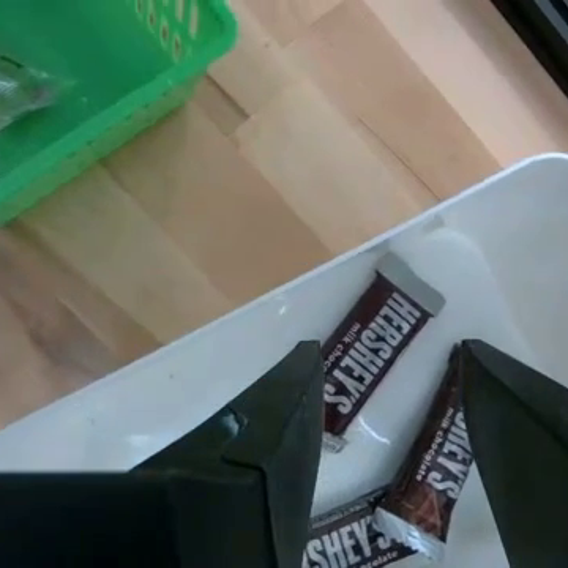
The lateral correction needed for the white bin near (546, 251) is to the right.
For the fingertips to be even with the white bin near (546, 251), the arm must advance 0.084m.
